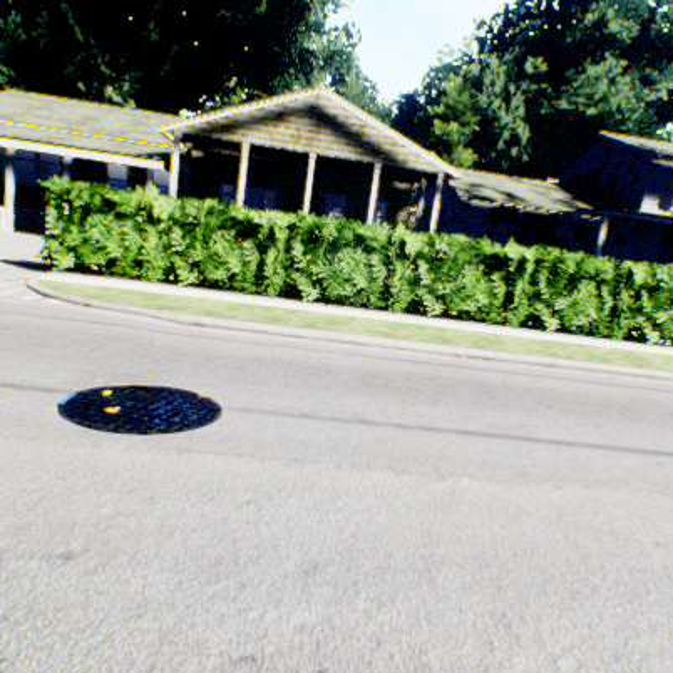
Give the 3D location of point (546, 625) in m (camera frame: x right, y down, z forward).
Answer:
(0.84, 1.16, 2.15)

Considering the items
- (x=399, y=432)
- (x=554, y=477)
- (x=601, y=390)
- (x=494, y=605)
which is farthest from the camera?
(x=601, y=390)

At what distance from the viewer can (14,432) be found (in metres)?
3.26

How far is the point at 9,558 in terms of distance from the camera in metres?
2.13

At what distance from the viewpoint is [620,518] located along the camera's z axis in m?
3.22

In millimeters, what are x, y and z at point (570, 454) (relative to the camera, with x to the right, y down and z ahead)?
(1847, 934, 4242)

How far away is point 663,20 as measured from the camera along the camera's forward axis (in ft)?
142

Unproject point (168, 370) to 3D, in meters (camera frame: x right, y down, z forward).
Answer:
(-1.59, 0.33, 5.06)

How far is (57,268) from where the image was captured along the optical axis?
1029 centimetres

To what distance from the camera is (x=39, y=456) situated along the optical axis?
300 centimetres

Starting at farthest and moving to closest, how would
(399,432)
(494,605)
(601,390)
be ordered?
(601,390) > (399,432) > (494,605)

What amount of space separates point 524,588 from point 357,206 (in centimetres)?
2432

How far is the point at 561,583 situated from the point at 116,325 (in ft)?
18.9

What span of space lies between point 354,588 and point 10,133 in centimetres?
2339

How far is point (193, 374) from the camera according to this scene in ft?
16.6

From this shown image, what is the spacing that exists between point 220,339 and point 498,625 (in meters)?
5.30

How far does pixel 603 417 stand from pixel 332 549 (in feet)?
13.5

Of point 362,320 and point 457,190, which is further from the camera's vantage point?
point 457,190

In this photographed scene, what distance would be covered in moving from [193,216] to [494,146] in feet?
140

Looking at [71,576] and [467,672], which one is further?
[71,576]

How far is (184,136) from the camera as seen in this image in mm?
20212

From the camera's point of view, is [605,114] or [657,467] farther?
[605,114]

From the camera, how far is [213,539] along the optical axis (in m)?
2.43
